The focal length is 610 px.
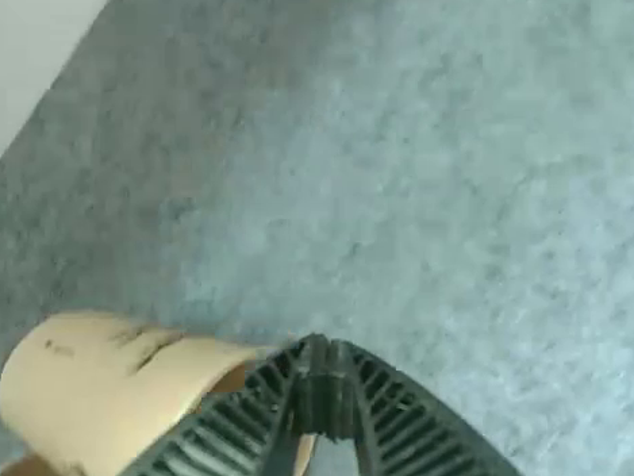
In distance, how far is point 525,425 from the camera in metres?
0.194

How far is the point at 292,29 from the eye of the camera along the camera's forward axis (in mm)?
250

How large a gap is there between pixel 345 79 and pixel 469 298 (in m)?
0.097

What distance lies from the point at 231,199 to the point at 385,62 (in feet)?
0.271

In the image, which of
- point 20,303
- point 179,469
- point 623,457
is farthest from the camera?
point 20,303

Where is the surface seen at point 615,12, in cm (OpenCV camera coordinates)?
(9.8, -7.4, 19.4)

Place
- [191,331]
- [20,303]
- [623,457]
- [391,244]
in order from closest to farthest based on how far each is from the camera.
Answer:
[623,457], [391,244], [191,331], [20,303]

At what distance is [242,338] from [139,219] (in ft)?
0.243

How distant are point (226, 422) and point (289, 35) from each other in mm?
187

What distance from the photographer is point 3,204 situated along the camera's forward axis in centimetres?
31.5

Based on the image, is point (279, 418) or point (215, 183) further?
point (215, 183)

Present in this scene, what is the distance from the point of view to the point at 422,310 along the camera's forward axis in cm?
21.3

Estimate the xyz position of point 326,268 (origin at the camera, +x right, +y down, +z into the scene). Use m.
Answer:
(0.004, 0.012, 0.232)

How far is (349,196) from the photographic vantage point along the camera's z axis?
231mm

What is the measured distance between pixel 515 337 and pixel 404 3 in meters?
0.129

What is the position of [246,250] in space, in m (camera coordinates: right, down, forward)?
(-0.028, 0.005, 0.248)

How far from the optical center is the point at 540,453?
19.1cm

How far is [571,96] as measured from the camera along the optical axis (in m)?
0.198

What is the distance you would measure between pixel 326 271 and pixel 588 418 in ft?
0.339

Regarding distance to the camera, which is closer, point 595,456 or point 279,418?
point 279,418

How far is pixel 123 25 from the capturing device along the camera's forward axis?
0.290 meters

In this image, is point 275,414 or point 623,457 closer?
point 275,414

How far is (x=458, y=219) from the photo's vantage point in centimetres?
21.1
